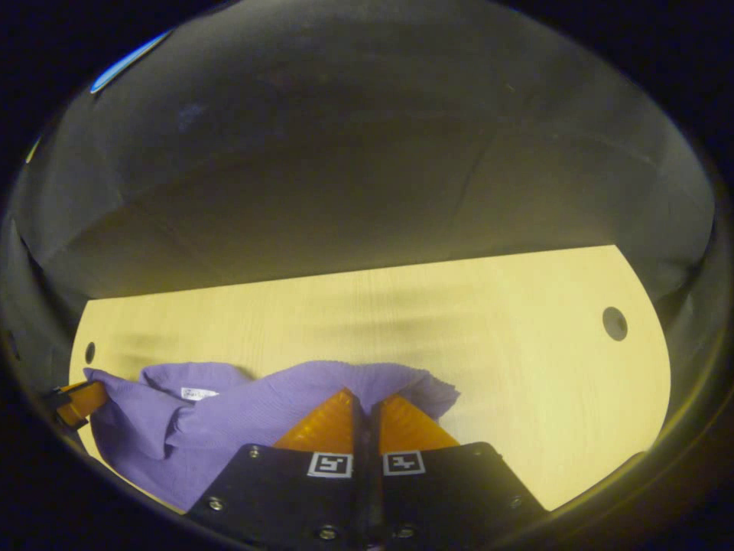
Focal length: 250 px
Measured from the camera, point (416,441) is 0.078 m away.
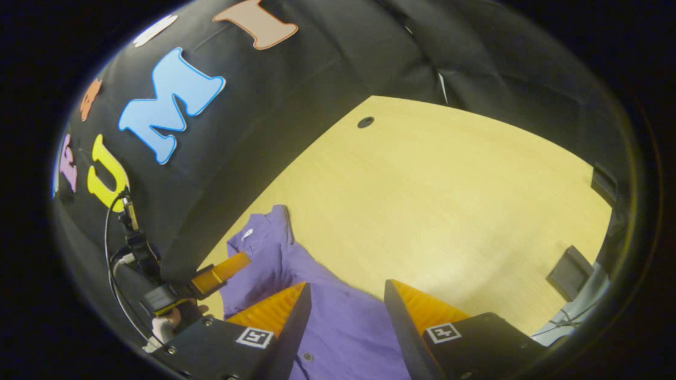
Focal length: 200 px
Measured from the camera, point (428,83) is 0.560 m away.
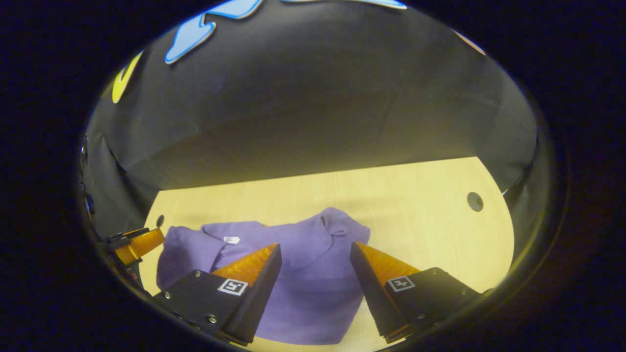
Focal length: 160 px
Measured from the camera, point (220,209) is 0.327 m away.
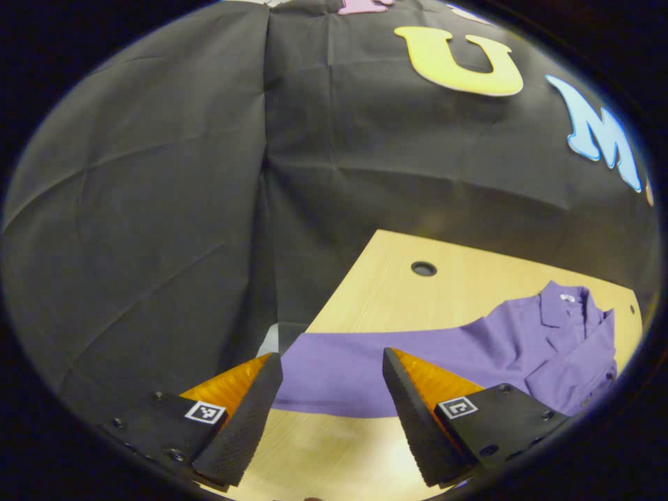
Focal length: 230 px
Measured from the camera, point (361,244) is 0.689 m away.
